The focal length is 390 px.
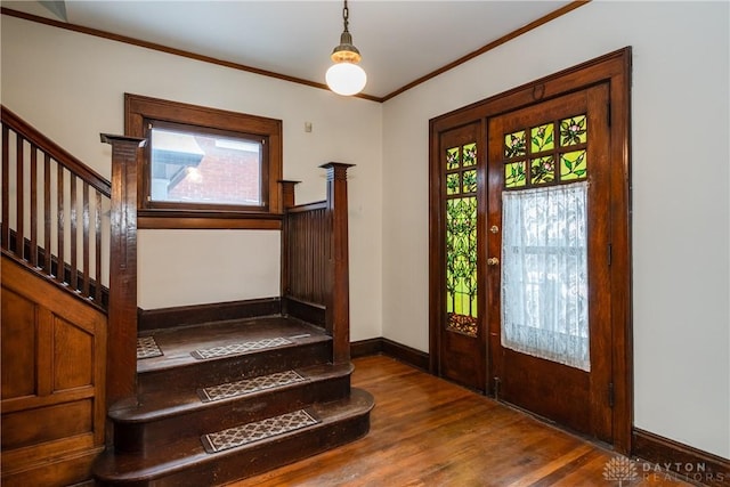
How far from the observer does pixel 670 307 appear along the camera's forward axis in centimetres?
213

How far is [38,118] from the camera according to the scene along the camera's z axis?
2.76 m

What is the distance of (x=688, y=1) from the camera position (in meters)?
2.05

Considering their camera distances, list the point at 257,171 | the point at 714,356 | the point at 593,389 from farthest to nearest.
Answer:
the point at 257,171 > the point at 593,389 > the point at 714,356

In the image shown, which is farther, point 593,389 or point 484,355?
point 484,355

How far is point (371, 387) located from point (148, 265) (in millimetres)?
2114

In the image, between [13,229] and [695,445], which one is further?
[13,229]

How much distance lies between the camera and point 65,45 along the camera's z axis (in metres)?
2.83

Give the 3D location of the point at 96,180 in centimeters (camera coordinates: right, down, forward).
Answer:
(-150, -35, 215)

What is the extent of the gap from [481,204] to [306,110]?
1.99 m

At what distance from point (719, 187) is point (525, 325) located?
4.55ft

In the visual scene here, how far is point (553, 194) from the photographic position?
2635mm

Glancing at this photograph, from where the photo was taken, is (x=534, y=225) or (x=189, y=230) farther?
(x=189, y=230)

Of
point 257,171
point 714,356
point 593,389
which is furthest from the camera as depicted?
point 257,171

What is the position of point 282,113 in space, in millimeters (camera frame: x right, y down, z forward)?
(-801, -1260, 3740)

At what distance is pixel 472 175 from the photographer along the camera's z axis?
3.25 metres

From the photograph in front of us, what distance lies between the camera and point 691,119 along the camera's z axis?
2045mm

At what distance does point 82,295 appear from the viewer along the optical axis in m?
2.08

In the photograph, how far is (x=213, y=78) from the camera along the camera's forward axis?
3.40 m

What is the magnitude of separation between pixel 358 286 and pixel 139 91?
265 cm

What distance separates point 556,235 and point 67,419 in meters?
3.08

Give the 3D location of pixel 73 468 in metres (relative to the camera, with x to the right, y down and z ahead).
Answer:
(-1.52, 1.17, 2.01)

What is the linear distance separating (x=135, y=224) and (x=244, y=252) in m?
1.40
